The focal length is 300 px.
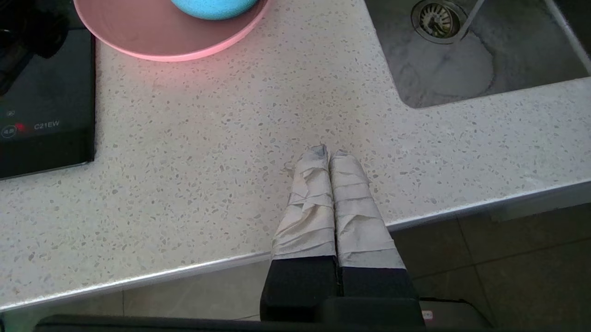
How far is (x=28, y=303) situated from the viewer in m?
0.24

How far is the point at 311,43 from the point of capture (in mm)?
312

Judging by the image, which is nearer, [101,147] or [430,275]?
[101,147]

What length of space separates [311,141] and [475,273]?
1033 millimetres

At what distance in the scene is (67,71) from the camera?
0.967ft

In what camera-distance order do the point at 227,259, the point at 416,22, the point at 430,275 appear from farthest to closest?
the point at 430,275, the point at 416,22, the point at 227,259

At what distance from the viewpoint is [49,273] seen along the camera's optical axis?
246 mm

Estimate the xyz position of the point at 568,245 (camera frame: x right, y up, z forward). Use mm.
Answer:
(956, -268, 1056)

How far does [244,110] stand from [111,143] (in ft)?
0.41

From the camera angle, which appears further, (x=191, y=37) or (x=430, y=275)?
(x=430, y=275)

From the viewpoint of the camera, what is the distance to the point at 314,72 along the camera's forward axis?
0.30m

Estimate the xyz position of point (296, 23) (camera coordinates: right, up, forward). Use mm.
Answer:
(-1, 156, 319)

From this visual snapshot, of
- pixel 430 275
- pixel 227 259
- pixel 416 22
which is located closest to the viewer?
pixel 227 259

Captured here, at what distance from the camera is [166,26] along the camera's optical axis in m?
0.31

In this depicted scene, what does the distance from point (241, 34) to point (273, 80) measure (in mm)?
52

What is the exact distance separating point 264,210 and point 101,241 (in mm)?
140

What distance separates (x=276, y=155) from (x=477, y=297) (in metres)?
1.05

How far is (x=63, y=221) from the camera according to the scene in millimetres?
257

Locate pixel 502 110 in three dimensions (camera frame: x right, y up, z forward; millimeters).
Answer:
(199, 57, 290)

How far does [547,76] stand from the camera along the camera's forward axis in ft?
1.01

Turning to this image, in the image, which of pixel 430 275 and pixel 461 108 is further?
pixel 430 275

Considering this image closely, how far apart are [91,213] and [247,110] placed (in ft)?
0.54

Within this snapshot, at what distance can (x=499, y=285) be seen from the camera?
101.0cm
